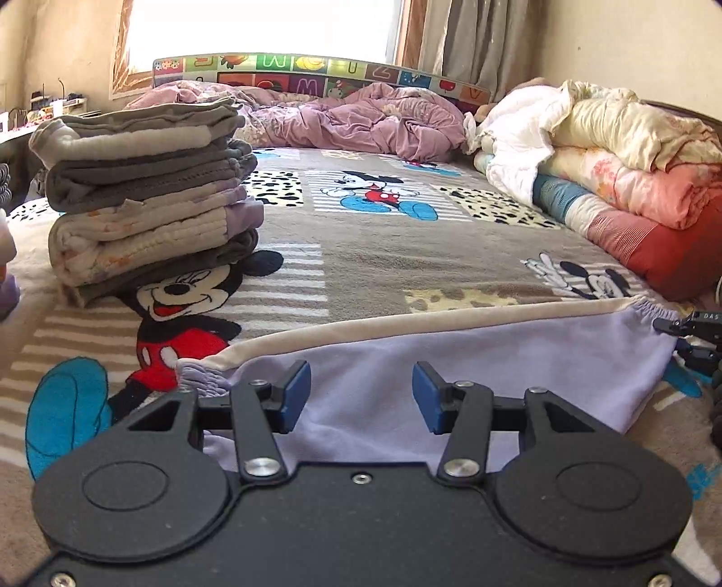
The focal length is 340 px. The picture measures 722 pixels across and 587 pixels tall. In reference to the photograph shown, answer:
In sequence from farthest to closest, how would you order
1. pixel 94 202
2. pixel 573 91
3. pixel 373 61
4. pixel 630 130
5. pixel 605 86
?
pixel 373 61, pixel 605 86, pixel 573 91, pixel 630 130, pixel 94 202

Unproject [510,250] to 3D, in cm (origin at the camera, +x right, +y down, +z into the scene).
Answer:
(24.6, -6.8, 52.1)

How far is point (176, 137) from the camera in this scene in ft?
0.903

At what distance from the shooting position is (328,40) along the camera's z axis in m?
1.333

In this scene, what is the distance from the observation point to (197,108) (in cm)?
28.3

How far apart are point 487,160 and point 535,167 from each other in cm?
38.1

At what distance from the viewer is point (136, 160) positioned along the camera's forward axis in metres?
0.255

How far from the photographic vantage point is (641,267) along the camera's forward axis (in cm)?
51.4

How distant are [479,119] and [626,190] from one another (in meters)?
0.958

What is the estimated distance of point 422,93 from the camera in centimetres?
128.9

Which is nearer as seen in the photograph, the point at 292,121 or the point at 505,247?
the point at 505,247

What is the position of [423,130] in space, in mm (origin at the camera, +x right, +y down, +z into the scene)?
(236, -619, 1181)

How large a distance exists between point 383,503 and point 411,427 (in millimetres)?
153

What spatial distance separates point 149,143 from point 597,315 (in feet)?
1.777

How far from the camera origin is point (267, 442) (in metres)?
0.069

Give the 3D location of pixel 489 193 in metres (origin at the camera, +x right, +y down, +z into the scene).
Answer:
(0.368, -0.282, 0.899)

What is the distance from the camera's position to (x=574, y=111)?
0.683m

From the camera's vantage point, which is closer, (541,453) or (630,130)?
(541,453)

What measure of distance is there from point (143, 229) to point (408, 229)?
0.377 metres

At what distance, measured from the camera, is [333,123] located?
119.7cm

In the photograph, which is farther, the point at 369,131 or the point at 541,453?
the point at 369,131

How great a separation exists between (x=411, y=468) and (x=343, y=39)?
6.017 feet

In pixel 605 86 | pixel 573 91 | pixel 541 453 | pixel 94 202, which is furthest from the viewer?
pixel 605 86
